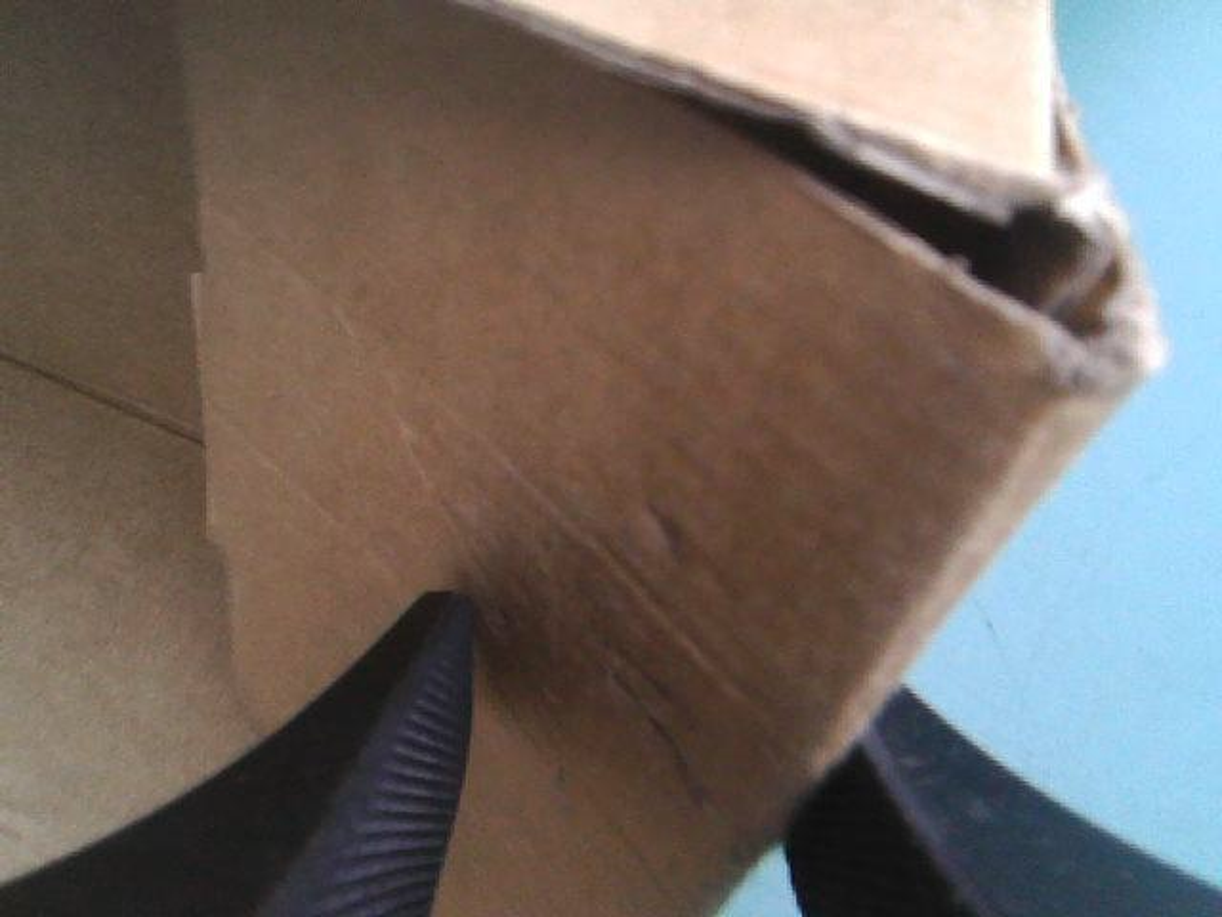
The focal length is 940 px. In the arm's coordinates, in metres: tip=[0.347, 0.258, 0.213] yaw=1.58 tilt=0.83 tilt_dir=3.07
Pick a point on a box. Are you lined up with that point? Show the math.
Box: pixel (631, 383)
Going straight down, the gripper lands at: (619, 662)
Offset right in the image: about -0.004 m
Offset up in the image: about 0.017 m
Image right, in the arm's axes = (cos(yaw), sin(yaw)) = (cos(1.58), sin(1.58)) = (-0.009, 1.000)
Image up, in the arm's axes = (-sin(yaw), cos(yaw)) = (-1.000, -0.009)
Move = offset right * image right + offset up * image up = -0.004 * (-0.009, 1.000) + 0.017 * (-1.000, -0.009) = (-0.017, -0.004) m
New position = tip + move = (0.347, 0.258) + (-0.017, -0.004) = (0.330, 0.254) m
Length of the move = sqrt((-0.017)^2 + (-0.004)^2) = 0.017 m
Lined up (within 0.02 m)? 0.017 < 0.02, so yes
